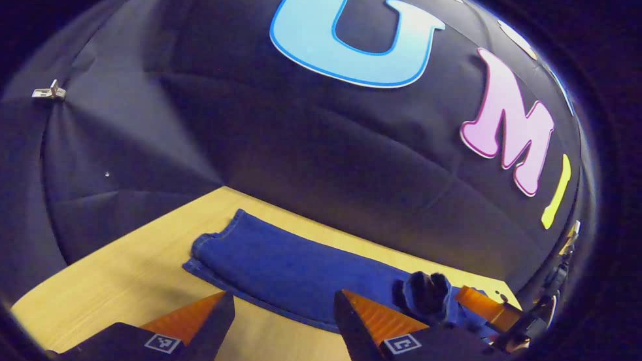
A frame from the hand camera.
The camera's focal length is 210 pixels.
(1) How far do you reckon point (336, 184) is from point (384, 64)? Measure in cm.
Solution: 26.6 cm.
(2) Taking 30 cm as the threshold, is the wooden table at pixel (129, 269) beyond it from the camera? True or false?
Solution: False.
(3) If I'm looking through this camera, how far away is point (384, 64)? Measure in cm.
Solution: 28.5 cm.
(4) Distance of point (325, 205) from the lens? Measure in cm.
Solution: 42.7 cm.
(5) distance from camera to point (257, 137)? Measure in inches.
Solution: 14.7 in.
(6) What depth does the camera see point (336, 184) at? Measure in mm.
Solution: 400 mm.
